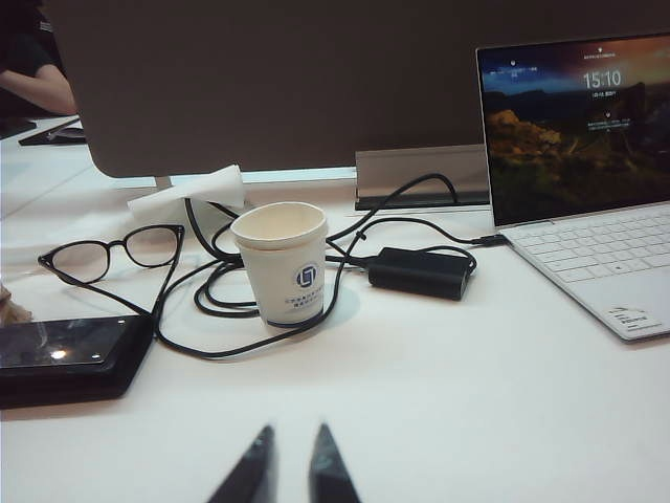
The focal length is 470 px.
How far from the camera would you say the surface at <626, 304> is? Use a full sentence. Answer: The surface at <626, 304> lies at roughly 39.2 cm from the camera.
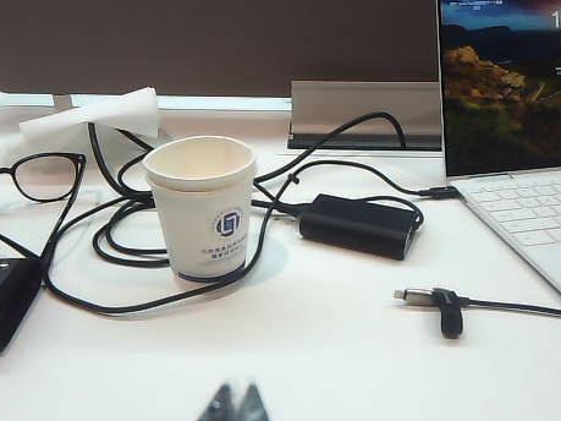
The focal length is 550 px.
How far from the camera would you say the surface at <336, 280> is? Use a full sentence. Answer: The surface at <336, 280> lies at roughly 41.1 cm from the camera.
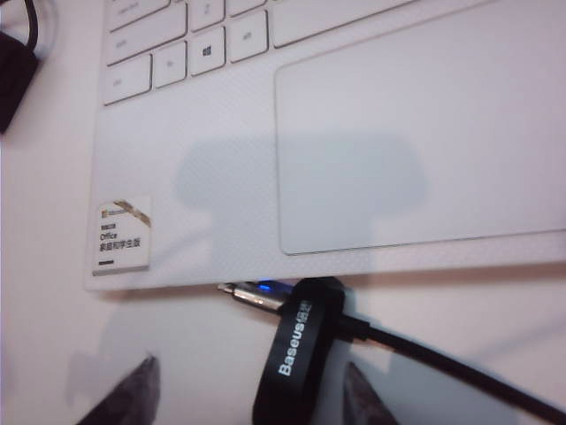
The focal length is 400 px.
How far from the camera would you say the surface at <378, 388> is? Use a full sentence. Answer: The surface at <378, 388> lies at roughly 11.7 cm from the camera.
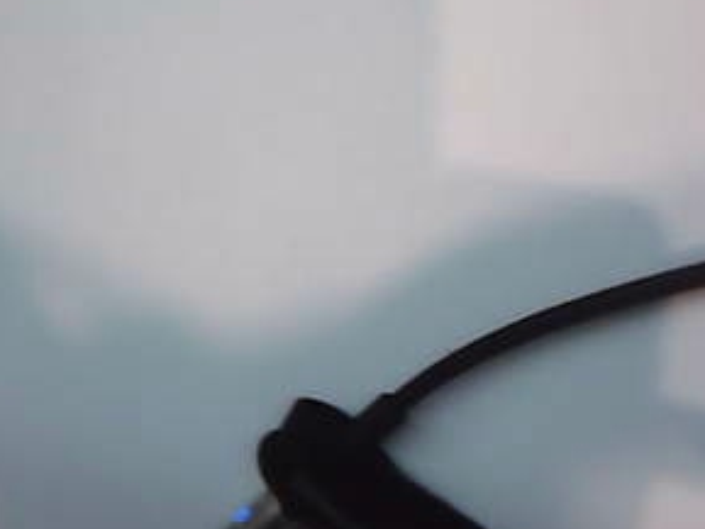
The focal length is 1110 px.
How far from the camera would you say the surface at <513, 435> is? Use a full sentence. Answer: The surface at <513, 435> lies at roughly 17.5 cm from the camera.
